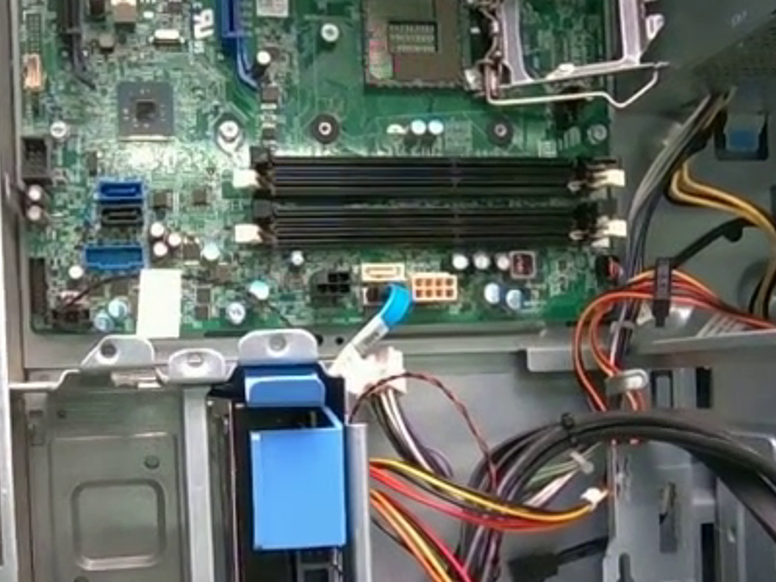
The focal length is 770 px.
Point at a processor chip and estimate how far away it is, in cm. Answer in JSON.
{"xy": [413, 28], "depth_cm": 31.2}
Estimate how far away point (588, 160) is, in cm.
31.4
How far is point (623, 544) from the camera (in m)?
0.28
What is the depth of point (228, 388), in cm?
16.8
